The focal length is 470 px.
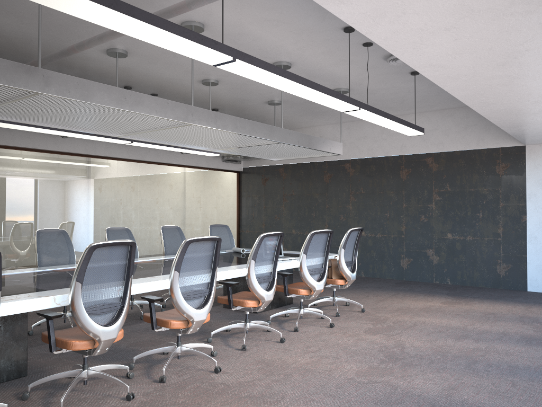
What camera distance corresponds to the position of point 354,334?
524cm

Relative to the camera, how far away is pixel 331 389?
11.9ft

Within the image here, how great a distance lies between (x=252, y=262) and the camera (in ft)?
15.5

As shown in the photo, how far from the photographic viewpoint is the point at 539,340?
5001mm

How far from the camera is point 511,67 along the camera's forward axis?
3815mm

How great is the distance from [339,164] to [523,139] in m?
3.84

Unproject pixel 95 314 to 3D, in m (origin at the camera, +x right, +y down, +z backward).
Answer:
(-1.24, 0.79, -3.33)

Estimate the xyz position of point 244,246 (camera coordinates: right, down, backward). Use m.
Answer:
(-0.67, 1.11, -12.05)

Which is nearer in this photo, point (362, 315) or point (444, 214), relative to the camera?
point (362, 315)

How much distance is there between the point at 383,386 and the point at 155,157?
24.4 ft

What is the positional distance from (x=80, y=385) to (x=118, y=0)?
2854mm

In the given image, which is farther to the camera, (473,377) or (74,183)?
(74,183)

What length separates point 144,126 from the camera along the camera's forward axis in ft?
17.0

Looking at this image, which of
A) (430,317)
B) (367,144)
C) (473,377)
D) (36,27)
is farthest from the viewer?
(367,144)

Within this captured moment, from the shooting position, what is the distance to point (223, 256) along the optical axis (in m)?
6.65

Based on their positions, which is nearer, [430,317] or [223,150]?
[430,317]

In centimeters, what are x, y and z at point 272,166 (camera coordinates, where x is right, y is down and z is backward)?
(5, -92, -1155)

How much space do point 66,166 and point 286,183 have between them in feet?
16.3

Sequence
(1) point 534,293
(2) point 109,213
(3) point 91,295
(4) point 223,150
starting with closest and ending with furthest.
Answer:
(3) point 91,295, (4) point 223,150, (1) point 534,293, (2) point 109,213

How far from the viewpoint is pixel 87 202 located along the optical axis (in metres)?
8.75

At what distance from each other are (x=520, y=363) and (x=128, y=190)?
7.53 metres

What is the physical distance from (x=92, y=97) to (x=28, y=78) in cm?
54

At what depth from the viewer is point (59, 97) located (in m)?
3.80
